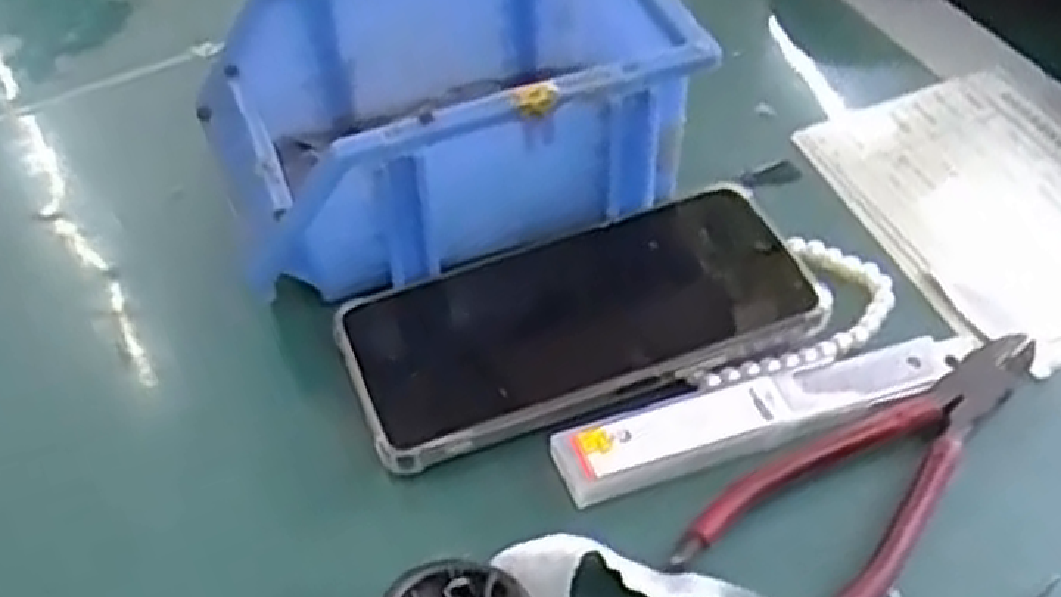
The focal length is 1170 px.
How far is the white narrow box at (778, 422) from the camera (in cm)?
39.5
